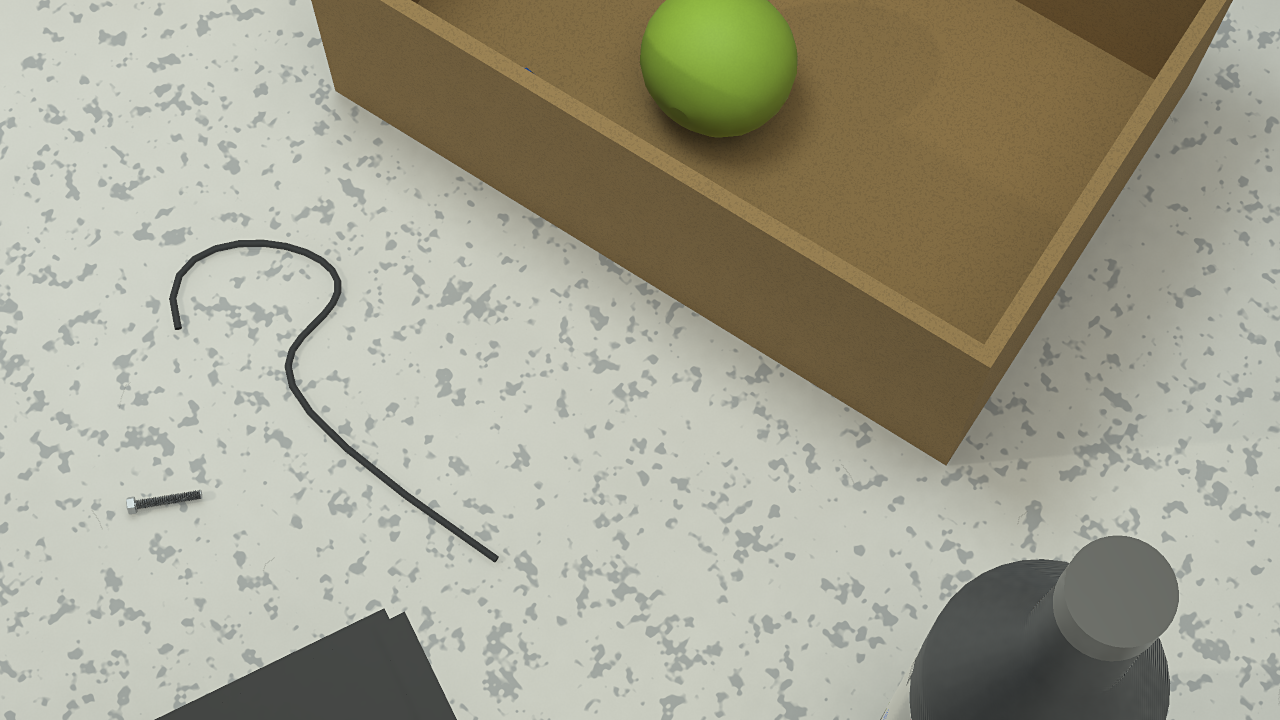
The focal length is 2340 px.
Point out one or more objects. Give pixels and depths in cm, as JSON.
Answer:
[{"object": "bottle", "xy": [1050, 641], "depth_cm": 63.8}]

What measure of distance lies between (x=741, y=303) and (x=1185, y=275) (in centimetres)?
19.1

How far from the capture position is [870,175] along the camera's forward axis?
3.192 ft

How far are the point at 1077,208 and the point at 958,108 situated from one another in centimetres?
15.2

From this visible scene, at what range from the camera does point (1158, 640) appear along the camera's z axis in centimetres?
71.8

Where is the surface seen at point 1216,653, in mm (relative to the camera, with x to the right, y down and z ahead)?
(224, 114, 911)

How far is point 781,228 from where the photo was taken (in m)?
0.84

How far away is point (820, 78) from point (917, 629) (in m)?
0.24

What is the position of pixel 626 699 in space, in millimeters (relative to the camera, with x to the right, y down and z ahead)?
(-5, 131, 903)

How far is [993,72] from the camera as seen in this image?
38.93 inches

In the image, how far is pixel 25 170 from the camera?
3.198 ft

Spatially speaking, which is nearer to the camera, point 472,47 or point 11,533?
point 472,47

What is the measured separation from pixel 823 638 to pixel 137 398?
291mm

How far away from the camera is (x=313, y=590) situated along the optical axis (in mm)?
917

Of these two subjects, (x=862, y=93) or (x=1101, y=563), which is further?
(x=862, y=93)

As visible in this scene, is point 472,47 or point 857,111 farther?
point 857,111

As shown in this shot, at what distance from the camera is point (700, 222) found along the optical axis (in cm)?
86.7

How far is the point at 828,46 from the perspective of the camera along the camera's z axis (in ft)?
3.26
